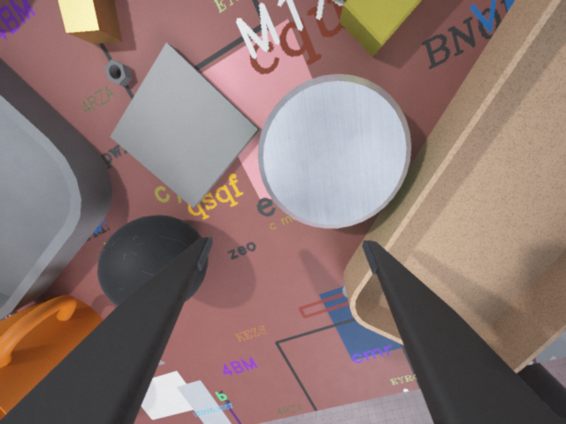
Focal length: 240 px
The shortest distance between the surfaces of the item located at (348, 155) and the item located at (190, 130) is 0.3 inches.
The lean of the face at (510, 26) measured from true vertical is 0°.
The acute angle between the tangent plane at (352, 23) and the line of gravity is 0°.
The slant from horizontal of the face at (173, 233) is 78°.
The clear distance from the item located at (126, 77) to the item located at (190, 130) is 0.4 inches.
